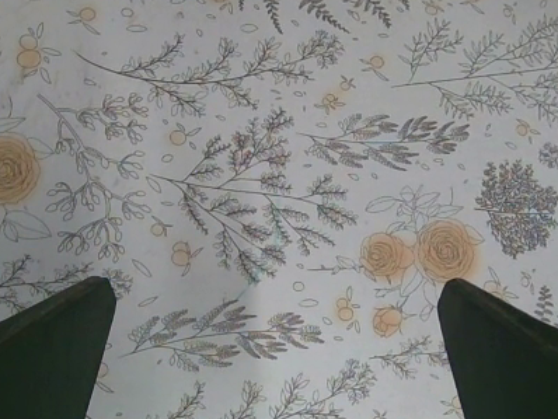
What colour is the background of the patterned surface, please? Off-white or light grey
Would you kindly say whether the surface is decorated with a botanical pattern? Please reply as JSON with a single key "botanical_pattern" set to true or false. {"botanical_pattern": true}
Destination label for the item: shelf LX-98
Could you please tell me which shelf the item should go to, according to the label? The item should go to shelf LX-98.
Compute the norm of the vector from the surface at x=408, y=366 to the spot near x=285, y=88. Report lengths in mm. That's roughly 182 mm.
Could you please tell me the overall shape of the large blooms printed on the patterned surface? Roughly round
